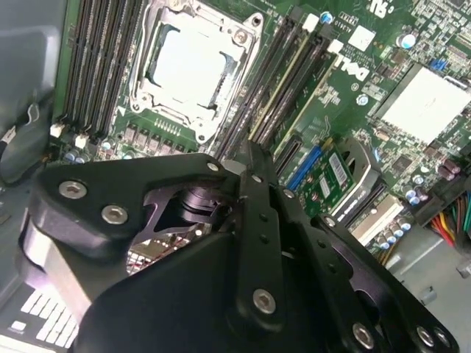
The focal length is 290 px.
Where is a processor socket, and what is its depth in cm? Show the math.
Pixel: (196, 53)
Endpoints: (135, 58), (243, 80)
Span in pixels = sqrt((243 - 135)^2 + (80 - 58)^2) = 110 px
True span ≈ 7.8 cm
Distance = focal length * true span / span in pixels = 290 * 7.8 / 110 = 20.6 cm
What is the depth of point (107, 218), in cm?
6.9
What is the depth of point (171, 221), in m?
0.103
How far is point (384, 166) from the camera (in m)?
0.238
